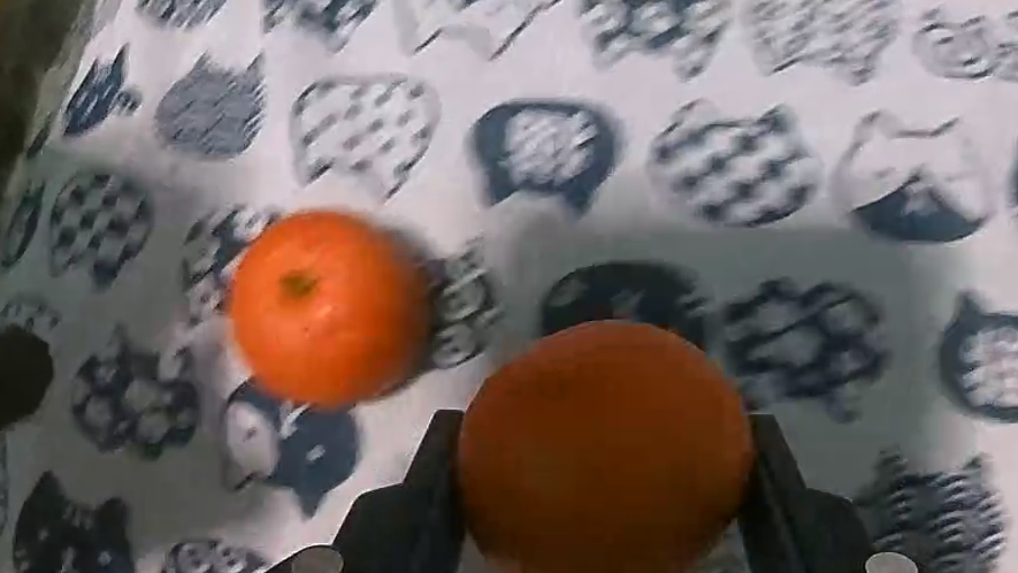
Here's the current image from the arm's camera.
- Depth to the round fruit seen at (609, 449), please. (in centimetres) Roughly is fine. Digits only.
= 9
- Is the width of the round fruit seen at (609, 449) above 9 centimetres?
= No
